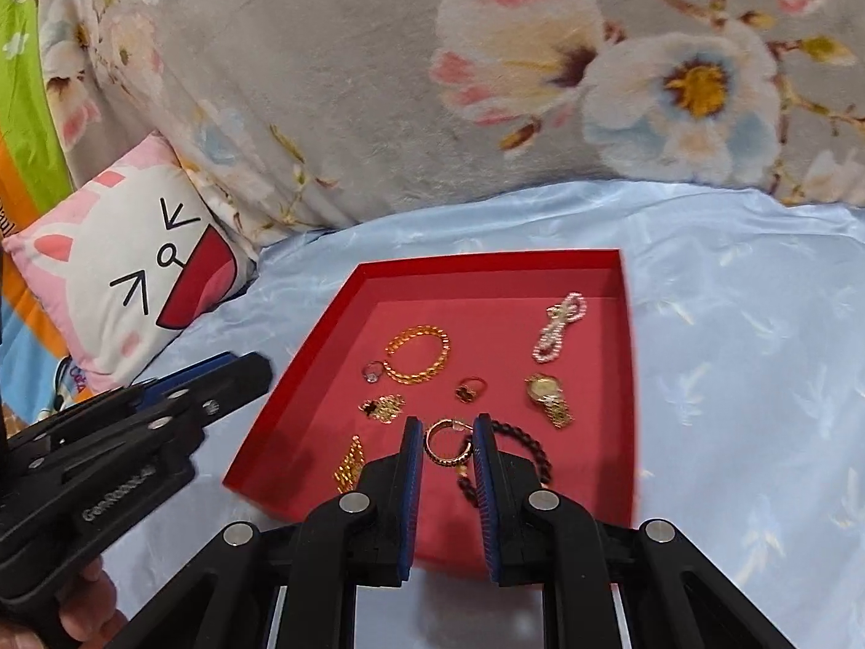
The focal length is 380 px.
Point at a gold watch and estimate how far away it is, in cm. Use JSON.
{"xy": [543, 387], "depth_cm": 24.4}
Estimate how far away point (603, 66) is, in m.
0.264
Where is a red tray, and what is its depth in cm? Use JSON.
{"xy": [492, 301], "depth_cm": 33.8}
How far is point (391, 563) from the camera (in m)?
0.065
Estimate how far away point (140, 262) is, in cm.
41.8
